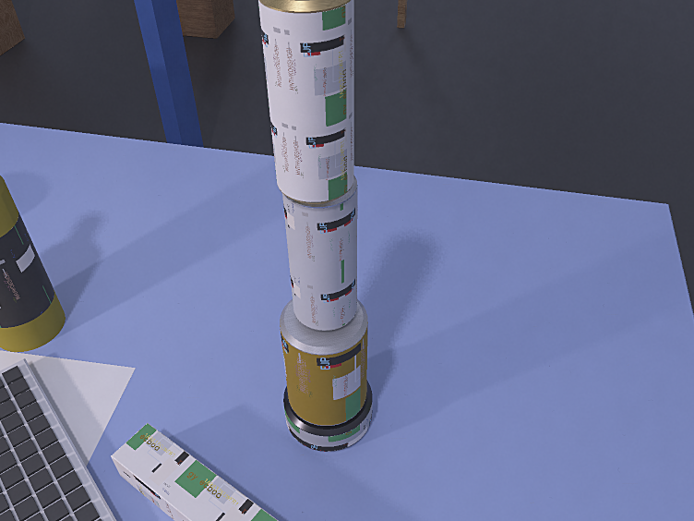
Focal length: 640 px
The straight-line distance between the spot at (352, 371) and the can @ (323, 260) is 0.12 metres.
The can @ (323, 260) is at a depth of 0.46 metres.
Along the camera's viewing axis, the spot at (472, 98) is 2.37 metres out.
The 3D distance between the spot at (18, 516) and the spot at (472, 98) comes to 2.14 metres.
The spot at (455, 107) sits 2.32 metres from the camera.
